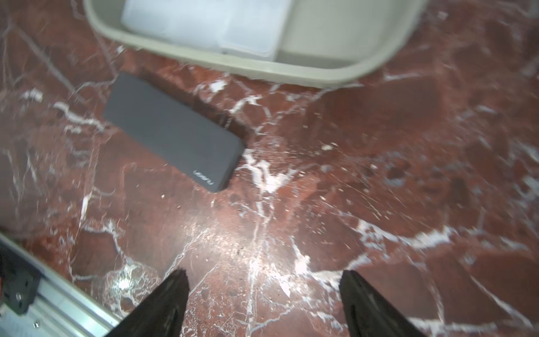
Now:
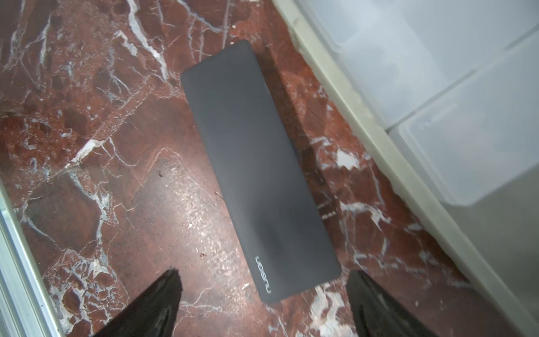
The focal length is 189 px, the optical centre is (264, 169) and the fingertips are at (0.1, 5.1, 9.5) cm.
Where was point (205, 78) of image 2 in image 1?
[114, 106]
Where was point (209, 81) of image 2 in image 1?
[117, 105]
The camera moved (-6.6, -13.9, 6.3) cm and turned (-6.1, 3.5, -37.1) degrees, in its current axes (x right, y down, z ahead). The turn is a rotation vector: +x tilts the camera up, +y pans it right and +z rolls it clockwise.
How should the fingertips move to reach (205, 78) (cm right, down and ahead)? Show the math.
In image 1: (114, 106)
Lens distortion: small
Without the rotation = (114, 106) rotated by (6.1, -3.5, 37.1) degrees = (168, -12)
Shift in y = -12 - 78 = -90 px
Pixels from centre = -12 - 169 = -181 px
Depth = (focal length · move down - pixels from centre · move ahead) / shift = (189 · (-13.9) - (-181) · 6.3) / (-90) = (-2627.1 - (-1140.3)) / (-90) = -1486.8 / (-90) = 16.5 cm
Right of the camera ≈ -5.2 cm
Down from the camera ≈ -7.4 cm
Offset = (right, down, depth) - fingertips = (-5.2, -7.4, 16.5) - (0.1, 5.1, 9.5) = (-5.3, -12.5, 7.0) cm
Would closing now pinch that exact spot? no
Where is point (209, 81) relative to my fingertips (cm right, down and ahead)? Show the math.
In image 1: (117, 105)
Lens distortion: small
Without the rotation = (117, 105) rotated by (6.1, -3.5, 37.1) degrees = (172, -11)
Shift in y = -11 - 81 = -92 px
Pixels from centre = -11 - 169 = -180 px
Depth = (focal length · move down - pixels from centre · move ahead) / shift = (189 · (-13.9) - (-180) · 6.3) / (-92) = (-2627.1 - (-1134)) / (-92) = -1493.1 / (-92) = 16.2 cm
Right of the camera ≈ -4.7 cm
Down from the camera ≈ -7.1 cm
Offset = (right, down, depth) - fingertips = (-4.7, -7.1, 16.2) - (0.1, 5.1, 9.5) = (-4.8, -12.2, 6.7) cm
Would closing now pinch that exact spot? no
